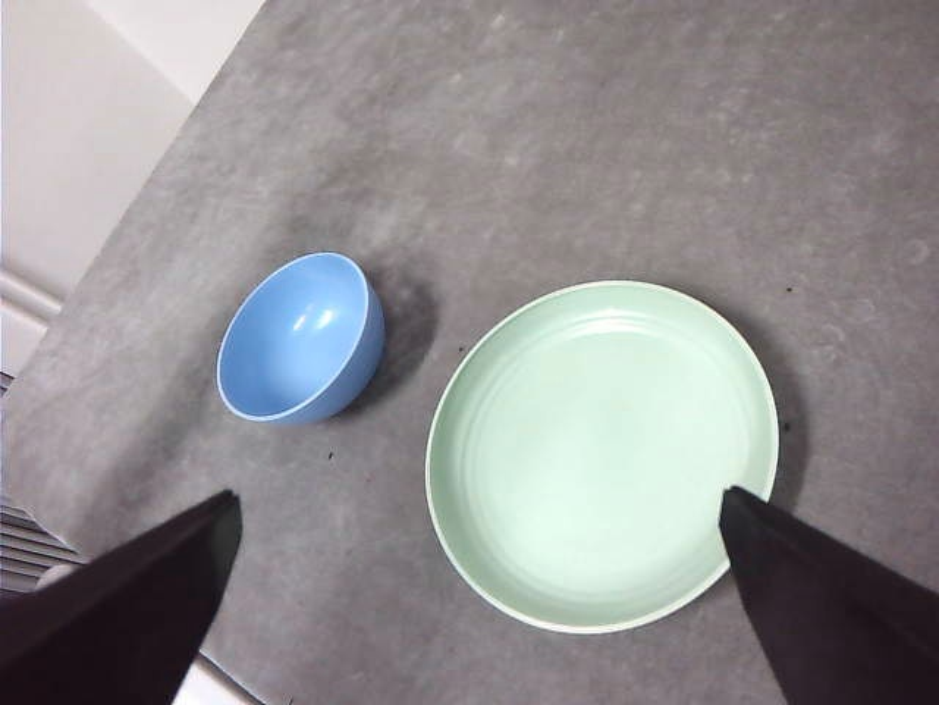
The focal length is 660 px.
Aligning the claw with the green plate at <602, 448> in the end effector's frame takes 6.8 cm right and 11.6 cm down.
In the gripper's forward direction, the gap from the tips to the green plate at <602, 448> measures 22.6 cm.
